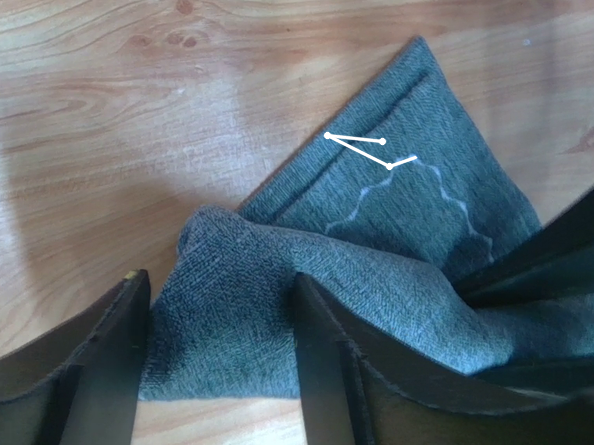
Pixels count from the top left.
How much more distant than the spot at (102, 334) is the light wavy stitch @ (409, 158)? ~114 mm.
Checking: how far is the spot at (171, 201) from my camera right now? ~173 mm.
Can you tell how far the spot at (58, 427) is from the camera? ~63 mm.
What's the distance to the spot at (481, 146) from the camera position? ~221 mm.
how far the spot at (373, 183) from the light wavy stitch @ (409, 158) ~18 mm.
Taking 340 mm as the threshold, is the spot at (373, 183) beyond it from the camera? No.
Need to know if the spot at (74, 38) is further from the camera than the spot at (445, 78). No.
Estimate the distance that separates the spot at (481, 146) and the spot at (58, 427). ~199 mm.
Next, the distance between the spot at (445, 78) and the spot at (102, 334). ~169 mm.
